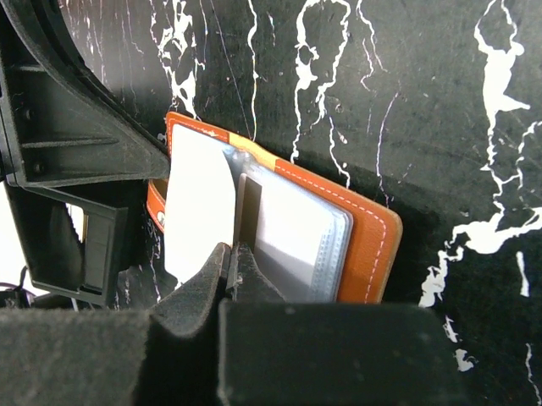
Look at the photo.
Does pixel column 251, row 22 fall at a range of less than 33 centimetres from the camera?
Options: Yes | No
Yes
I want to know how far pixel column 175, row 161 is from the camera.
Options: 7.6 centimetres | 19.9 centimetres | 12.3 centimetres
19.9 centimetres
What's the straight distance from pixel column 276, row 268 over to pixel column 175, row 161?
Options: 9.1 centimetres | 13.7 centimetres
9.1 centimetres
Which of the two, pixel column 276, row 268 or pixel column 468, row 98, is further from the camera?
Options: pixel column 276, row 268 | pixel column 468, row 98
pixel column 276, row 268
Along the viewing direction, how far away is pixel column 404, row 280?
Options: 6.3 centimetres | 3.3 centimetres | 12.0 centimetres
12.0 centimetres
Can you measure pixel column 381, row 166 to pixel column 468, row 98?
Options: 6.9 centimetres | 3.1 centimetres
3.1 centimetres
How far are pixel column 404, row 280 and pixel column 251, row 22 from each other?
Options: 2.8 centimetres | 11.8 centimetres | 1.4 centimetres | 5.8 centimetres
11.8 centimetres
